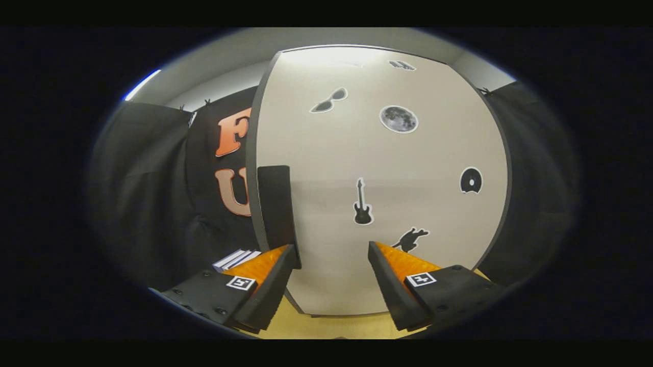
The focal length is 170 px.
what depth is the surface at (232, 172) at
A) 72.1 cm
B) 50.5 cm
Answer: A
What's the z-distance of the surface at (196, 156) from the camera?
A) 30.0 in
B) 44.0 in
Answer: A
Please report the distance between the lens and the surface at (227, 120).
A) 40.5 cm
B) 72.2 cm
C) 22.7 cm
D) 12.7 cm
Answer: B
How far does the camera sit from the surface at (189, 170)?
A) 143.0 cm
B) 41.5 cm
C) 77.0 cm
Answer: C
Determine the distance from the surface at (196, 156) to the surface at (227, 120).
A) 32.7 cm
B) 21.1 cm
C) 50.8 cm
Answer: A
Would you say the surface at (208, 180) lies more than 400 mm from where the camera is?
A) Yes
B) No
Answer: A
